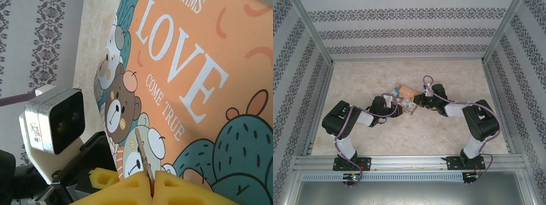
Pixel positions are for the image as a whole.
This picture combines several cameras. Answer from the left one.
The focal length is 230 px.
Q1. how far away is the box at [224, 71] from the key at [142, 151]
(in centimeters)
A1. I get 6.2cm.

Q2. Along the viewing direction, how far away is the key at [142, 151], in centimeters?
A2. Maybe 12.1cm.

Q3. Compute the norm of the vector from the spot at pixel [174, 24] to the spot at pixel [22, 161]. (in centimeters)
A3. Approximately 70.2cm.

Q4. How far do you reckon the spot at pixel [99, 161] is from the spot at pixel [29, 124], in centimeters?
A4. It comes to 7.4cm.

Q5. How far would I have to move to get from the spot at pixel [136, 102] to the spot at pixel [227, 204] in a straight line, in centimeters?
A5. About 8.4cm.

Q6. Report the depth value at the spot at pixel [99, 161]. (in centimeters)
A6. Estimated at 21.6cm.

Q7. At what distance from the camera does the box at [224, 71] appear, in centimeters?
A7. 8.0cm or so.

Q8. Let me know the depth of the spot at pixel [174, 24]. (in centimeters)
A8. Roughly 10.9cm from the viewpoint.

